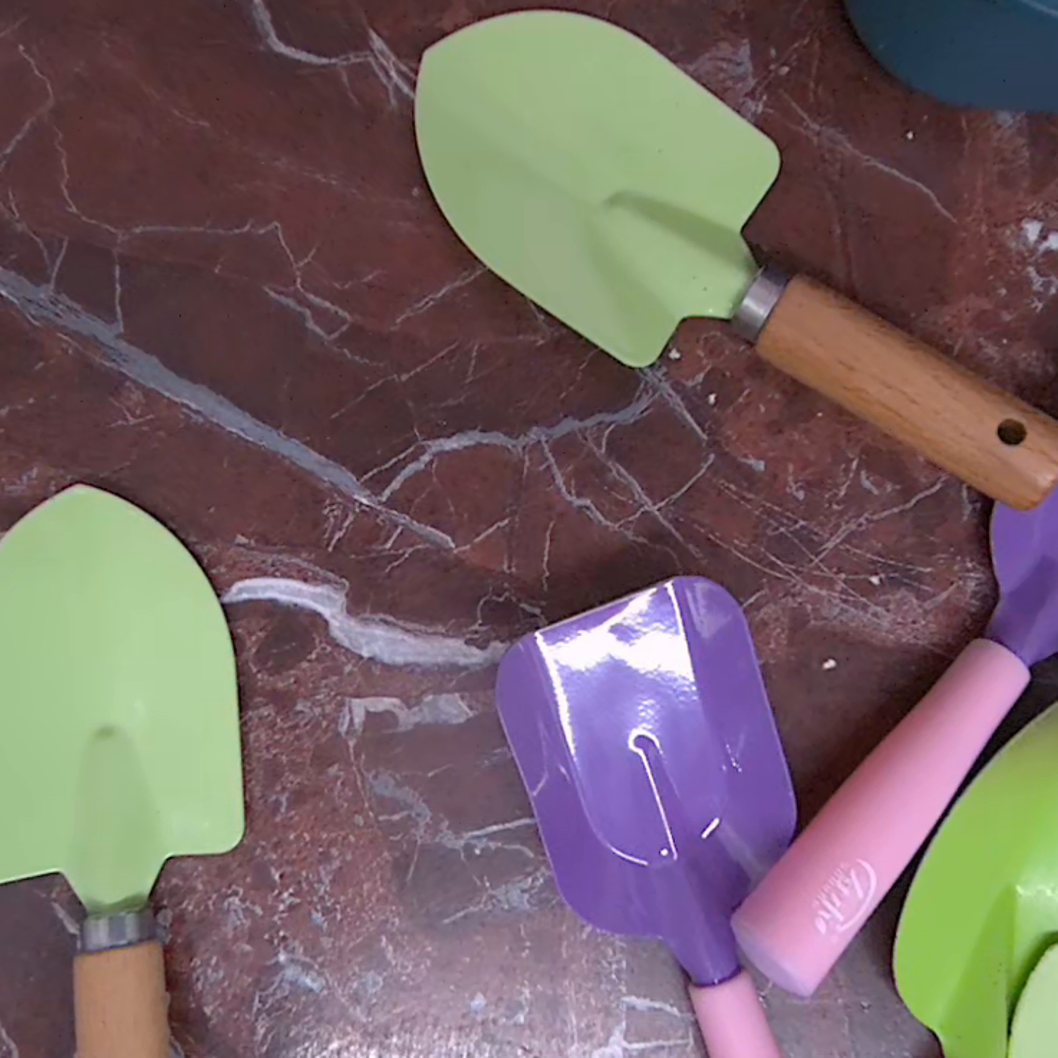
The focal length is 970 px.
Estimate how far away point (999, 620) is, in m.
0.26
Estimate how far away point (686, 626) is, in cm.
24.6
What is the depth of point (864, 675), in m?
0.27
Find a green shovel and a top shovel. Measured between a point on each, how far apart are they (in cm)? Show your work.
Green shovel: pixel (91, 676), depth: about 25.9 cm
Top shovel: pixel (597, 174), depth: about 26.5 cm
Difference across the image: about 18.8 cm
Depth difference = 26.5 - 25.9 = 0.6 cm
Straight-line distance = sqrt(difference across the image^2 + depth difference^2) = sqrt(18.8^2 + 0.6^2) = 18.8 cm
